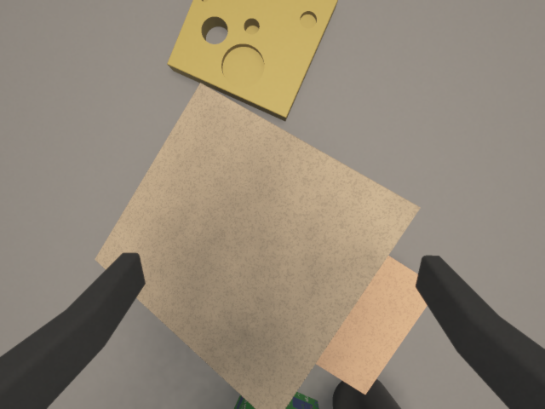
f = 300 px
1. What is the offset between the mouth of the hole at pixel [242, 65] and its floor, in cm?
0.6
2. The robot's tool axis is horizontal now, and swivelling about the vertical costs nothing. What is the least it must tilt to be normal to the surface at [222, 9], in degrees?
90
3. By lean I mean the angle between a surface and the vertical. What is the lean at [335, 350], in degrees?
90
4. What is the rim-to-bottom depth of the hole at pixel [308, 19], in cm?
0.5
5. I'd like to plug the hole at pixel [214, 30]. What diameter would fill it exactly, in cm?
2.3
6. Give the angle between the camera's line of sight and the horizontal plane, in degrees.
86
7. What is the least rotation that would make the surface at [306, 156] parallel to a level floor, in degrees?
18
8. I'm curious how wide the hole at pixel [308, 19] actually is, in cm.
1.4
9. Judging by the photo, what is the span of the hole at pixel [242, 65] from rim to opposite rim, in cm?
3.7
